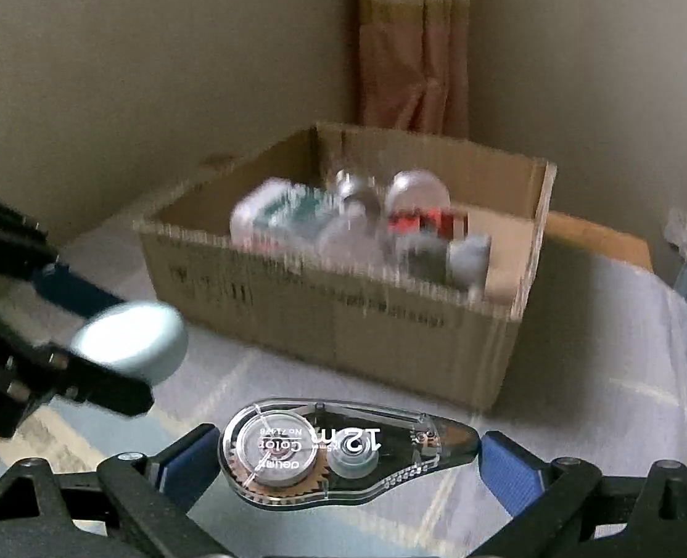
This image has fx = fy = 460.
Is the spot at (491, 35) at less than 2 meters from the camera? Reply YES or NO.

YES

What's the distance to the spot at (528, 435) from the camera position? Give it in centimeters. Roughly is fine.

24 centimeters

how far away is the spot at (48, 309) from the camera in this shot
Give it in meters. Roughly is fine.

0.34 meters

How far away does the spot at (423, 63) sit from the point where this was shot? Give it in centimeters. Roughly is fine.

87 centimeters

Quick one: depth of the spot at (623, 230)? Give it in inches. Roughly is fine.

44 inches

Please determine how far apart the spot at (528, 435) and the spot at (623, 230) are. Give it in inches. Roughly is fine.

44 inches

